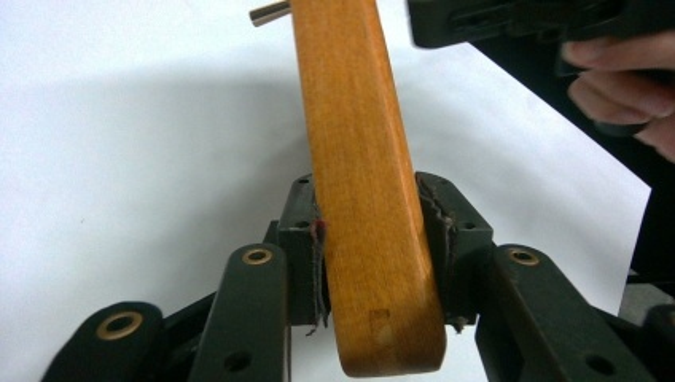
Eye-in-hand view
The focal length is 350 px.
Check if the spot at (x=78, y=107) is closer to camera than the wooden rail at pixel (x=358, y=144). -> no
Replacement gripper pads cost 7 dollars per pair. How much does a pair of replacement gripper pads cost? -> 7 dollars
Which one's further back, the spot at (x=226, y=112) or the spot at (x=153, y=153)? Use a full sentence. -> In this photo, of the spot at (x=226, y=112) and the spot at (x=153, y=153), the more distant one is the spot at (x=226, y=112).
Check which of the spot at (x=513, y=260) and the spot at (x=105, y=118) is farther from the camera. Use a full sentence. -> Of the spot at (x=513, y=260) and the spot at (x=105, y=118), the one sitting further away is the spot at (x=105, y=118).
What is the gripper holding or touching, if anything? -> The gripper is holding a long piece of orange-brown wood between its jaws.
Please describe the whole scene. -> A dark gripper with brass-coloured rings at its joints grips a smooth, orange-brown wooden piece over a white surface. A short metal rod sticks out beside the wood near the top. At the upper right, a person's fingers are next to a black object.
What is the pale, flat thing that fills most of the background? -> A white tabletop or board
